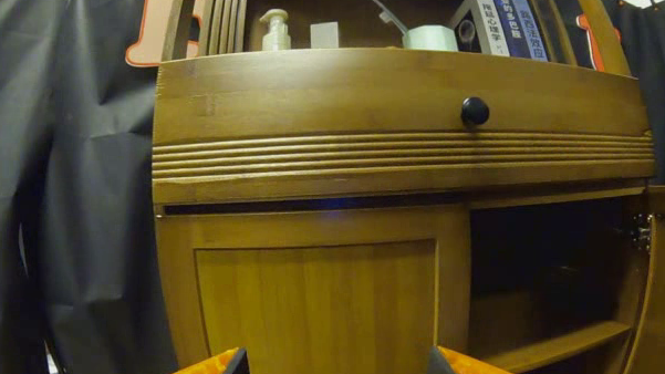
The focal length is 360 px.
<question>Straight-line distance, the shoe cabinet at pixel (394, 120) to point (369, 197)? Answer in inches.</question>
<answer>3.1 inches</answer>
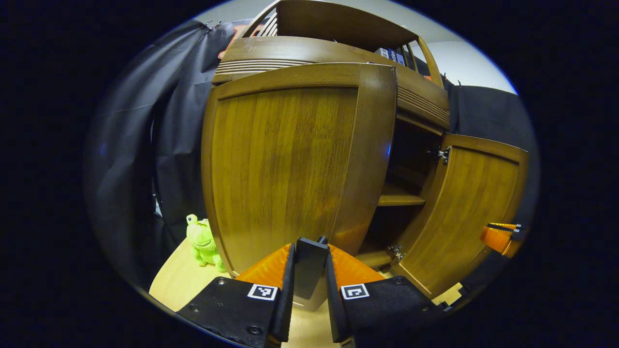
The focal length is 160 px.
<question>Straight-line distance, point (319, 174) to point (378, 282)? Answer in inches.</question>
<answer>4.0 inches</answer>
